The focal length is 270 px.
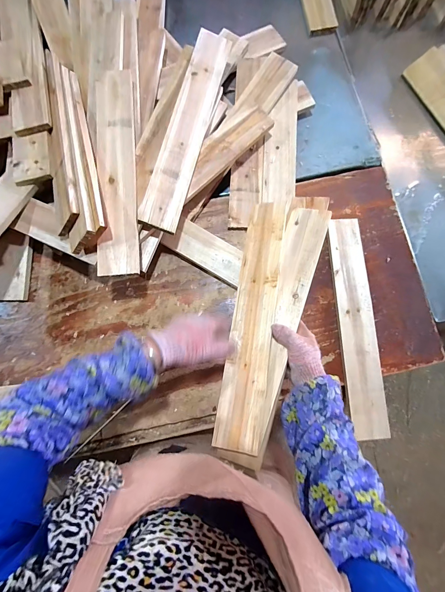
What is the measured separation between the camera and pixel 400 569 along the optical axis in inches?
10.99

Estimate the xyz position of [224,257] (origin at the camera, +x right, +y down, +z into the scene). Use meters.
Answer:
(0.005, -0.090, 0.636)

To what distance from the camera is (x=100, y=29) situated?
0.651 meters

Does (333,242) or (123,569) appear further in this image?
(333,242)

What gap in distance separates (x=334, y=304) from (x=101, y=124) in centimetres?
64.9

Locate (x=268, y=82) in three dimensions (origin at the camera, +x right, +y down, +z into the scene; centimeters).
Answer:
(10.9, -51.2, 65.2)

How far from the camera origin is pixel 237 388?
47.9 cm

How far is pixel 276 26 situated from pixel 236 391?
3.118 ft

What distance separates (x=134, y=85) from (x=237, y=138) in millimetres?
264

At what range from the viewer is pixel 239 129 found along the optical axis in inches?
24.45

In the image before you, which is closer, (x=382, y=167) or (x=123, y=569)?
(x=123, y=569)

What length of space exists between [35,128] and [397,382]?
1580mm

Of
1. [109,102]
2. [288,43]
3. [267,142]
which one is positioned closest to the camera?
[109,102]

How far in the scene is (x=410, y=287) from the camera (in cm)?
64.6

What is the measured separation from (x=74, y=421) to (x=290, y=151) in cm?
69.9

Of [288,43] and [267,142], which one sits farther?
[288,43]

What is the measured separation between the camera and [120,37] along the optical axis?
0.643 meters

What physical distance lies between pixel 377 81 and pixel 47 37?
2.766 ft

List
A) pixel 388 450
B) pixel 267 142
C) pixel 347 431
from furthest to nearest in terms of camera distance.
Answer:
1. pixel 388 450
2. pixel 267 142
3. pixel 347 431

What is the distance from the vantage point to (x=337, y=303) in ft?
2.048

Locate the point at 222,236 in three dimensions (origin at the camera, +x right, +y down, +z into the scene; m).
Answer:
(-0.001, -0.145, 0.662)

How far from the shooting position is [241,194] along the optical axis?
25.72 inches

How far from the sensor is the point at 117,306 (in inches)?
24.99
